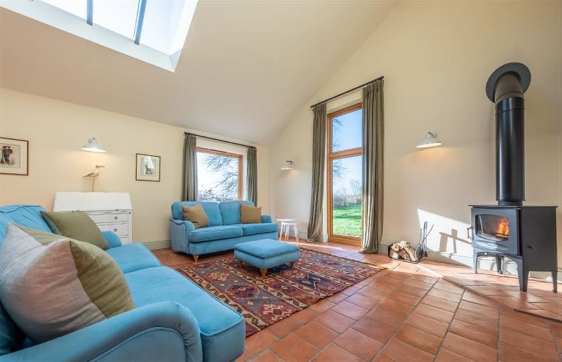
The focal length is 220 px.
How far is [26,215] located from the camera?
155 centimetres

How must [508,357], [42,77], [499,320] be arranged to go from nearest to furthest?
[508,357], [499,320], [42,77]

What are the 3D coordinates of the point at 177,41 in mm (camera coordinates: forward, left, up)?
(3320, 1559, 2116)

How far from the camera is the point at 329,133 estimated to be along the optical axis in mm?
4852

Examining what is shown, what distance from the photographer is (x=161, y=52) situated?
11.1 ft

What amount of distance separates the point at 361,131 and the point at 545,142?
235 centimetres

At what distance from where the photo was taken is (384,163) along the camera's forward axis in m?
3.84

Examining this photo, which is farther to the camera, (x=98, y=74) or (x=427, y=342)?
(x=98, y=74)

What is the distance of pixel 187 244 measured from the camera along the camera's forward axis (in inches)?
130

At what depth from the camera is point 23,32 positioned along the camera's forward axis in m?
2.47

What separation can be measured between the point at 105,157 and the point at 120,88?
1.13m

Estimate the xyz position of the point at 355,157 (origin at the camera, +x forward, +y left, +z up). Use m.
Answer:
(4.42, -1.50, 0.46)

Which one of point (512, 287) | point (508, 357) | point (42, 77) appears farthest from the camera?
point (42, 77)

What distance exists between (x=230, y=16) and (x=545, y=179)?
14.4 ft

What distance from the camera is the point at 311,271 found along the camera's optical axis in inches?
109

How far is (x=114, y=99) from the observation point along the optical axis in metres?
3.50

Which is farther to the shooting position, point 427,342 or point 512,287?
point 512,287

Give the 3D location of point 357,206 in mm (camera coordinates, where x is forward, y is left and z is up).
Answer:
(4328, -1501, -509)

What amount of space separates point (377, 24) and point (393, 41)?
489 mm

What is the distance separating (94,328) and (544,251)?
3495 millimetres

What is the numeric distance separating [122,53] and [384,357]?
431cm

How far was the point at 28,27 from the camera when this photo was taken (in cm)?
246
